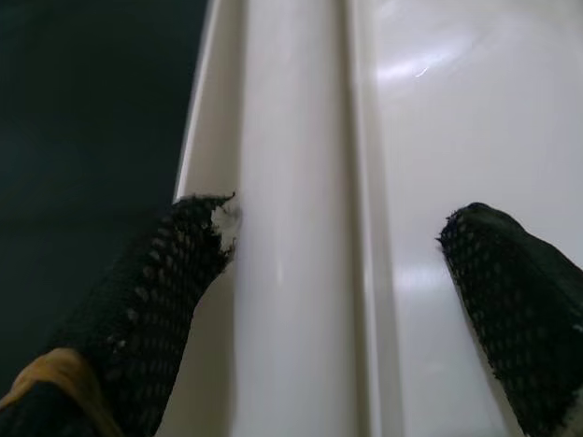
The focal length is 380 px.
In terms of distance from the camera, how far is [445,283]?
0.10 m

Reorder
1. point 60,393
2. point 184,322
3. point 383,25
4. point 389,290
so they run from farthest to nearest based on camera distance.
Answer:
1. point 383,25
2. point 389,290
3. point 184,322
4. point 60,393

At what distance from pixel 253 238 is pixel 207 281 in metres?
0.02

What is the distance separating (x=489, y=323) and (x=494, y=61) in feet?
0.33

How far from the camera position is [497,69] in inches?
5.23

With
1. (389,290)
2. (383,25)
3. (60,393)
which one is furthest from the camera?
(383,25)

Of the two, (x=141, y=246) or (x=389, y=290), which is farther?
(x=389, y=290)

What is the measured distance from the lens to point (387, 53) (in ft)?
0.47

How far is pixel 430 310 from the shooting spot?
0.10 metres

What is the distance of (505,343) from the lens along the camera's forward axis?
0.245ft

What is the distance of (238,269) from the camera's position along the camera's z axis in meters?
0.10

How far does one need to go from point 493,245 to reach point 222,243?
0.203 feet

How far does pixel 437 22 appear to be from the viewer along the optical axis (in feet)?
0.47

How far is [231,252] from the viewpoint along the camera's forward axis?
0.328 ft

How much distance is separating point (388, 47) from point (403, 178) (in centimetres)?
5.9

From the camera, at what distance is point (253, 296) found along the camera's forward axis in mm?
96

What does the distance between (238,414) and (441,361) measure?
1.99 inches

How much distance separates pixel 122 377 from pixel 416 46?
143 millimetres

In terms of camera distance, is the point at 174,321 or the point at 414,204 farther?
the point at 414,204

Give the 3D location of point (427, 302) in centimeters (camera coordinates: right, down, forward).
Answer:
(3.6, 2.2, 10.1)

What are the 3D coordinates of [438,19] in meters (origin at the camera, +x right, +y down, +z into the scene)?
(0.057, -0.077, 0.144)

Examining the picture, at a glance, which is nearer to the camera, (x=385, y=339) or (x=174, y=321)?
(x=174, y=321)

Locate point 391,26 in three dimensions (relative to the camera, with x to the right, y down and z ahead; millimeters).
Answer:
(40, -75, 147)
